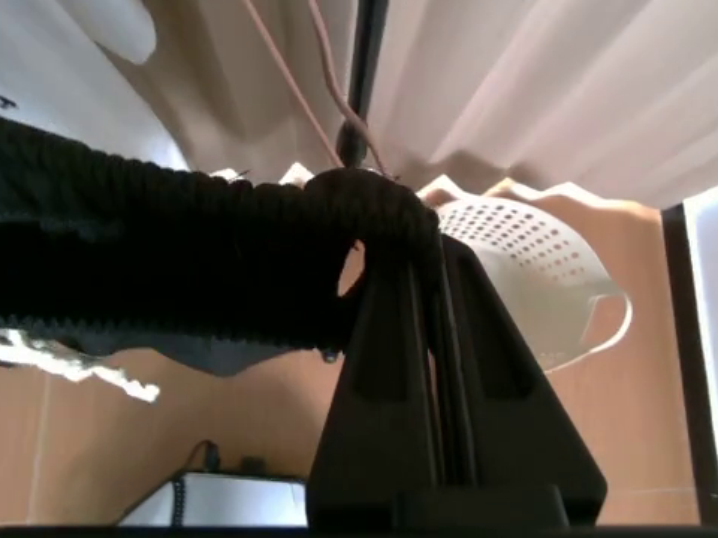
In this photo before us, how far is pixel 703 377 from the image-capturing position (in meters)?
1.266

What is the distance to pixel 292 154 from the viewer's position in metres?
1.216

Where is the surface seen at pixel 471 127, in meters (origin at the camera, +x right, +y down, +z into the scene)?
(0.239, -0.297, 1.013)

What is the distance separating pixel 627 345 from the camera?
53.09 inches

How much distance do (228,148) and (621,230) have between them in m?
1.159

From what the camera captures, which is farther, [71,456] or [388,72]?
[71,456]

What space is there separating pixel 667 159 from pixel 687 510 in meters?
0.939

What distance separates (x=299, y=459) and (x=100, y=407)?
0.487 metres

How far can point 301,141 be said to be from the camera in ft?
3.767

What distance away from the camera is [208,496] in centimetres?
90.4

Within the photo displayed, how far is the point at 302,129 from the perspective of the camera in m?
1.087

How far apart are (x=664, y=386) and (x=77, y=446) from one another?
153.8 centimetres

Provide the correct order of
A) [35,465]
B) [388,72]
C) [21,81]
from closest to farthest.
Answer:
[21,81], [388,72], [35,465]

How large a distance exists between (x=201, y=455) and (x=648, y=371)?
3.922 feet

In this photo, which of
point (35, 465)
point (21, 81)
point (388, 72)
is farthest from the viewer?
point (35, 465)

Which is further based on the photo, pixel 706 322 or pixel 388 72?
pixel 706 322

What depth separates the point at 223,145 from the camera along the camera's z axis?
1.049 m

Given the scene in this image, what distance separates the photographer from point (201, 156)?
1.131 metres

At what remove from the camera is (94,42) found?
0.566 metres

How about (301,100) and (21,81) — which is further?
(301,100)

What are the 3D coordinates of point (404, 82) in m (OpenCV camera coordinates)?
(0.090, -0.361, 0.941)

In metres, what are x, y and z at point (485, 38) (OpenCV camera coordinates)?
(0.190, -0.346, 0.718)

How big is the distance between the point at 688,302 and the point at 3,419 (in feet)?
5.869
